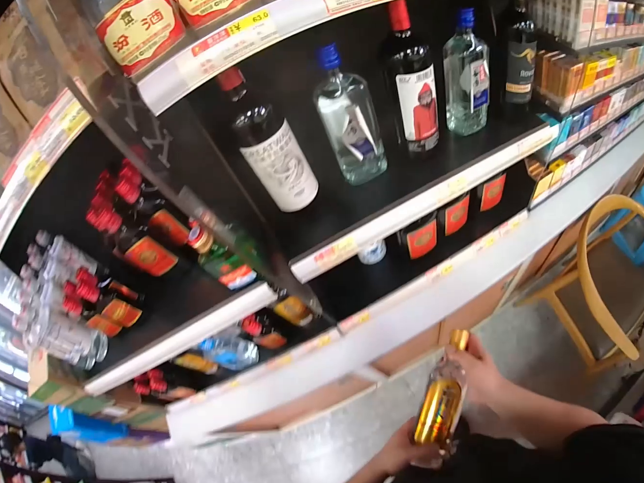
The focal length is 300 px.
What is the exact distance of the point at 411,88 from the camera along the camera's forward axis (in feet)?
1.11

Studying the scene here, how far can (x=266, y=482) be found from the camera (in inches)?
46.69

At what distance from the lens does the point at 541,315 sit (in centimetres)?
107.9

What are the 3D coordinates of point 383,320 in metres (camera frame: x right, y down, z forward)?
(0.141, 0.186, 0.668)

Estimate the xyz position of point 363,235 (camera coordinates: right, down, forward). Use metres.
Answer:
(0.061, -0.008, 0.433)

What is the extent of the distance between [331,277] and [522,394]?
0.51 meters

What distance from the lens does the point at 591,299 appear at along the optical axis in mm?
576

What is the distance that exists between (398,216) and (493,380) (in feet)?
0.97

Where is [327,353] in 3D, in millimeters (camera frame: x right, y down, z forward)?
(9, 267, 672)

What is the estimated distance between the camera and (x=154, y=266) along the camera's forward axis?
0.45 metres

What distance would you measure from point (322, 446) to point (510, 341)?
3.493ft

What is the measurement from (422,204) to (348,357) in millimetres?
424

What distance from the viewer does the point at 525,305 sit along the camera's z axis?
3.812 ft

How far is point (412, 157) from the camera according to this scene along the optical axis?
0.47 meters

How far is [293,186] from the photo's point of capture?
42.3 centimetres

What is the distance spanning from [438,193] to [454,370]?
30.1 cm

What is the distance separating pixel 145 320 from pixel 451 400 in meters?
0.59

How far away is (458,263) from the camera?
65.6 cm
